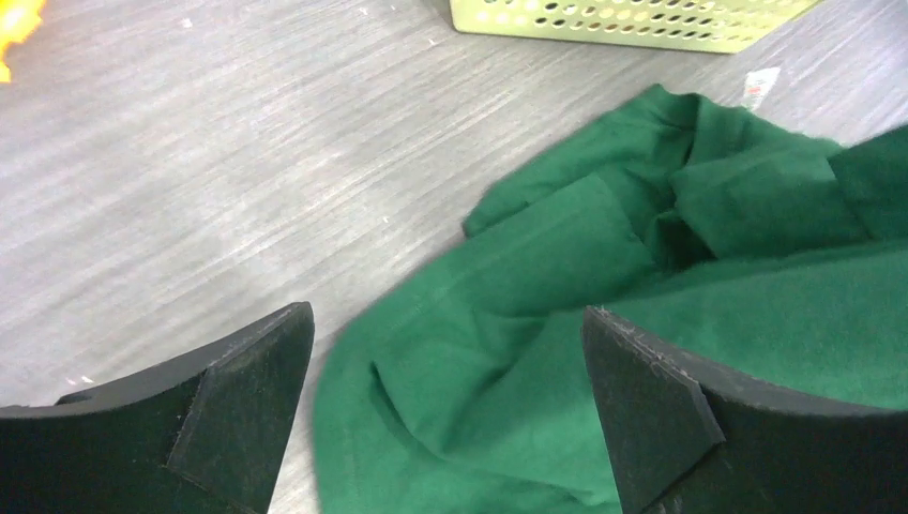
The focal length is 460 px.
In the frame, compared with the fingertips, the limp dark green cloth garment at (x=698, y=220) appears higher.
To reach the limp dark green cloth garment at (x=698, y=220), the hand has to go right.
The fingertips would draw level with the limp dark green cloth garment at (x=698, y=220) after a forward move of 4.9 inches.
